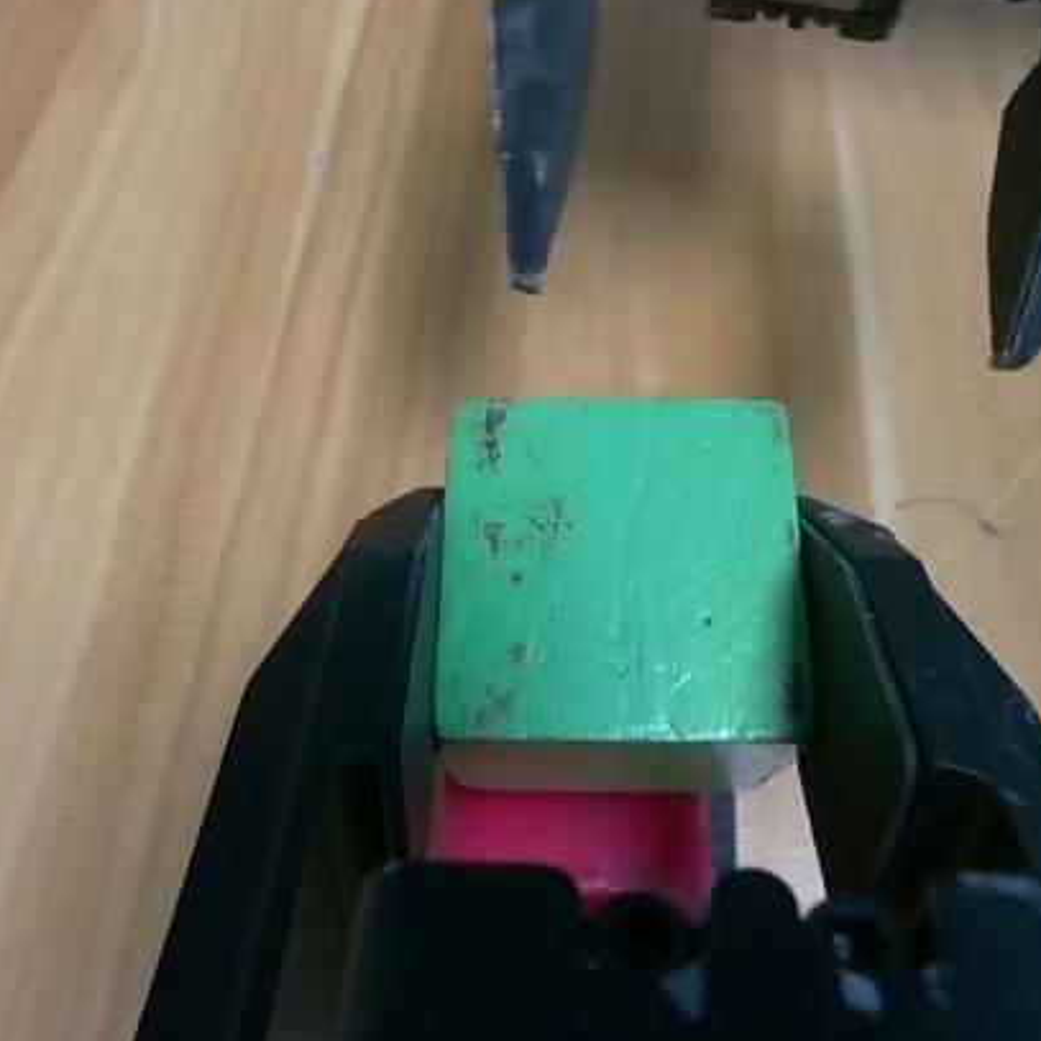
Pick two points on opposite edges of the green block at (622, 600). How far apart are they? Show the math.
Physical size ≈ 4.5 cm
Opposite edges: (622, 400), (622, 786)
Apparent size = 786 - 400 = 386 px
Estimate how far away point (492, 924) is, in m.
0.06
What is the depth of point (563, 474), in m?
0.11
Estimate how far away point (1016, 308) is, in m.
0.14
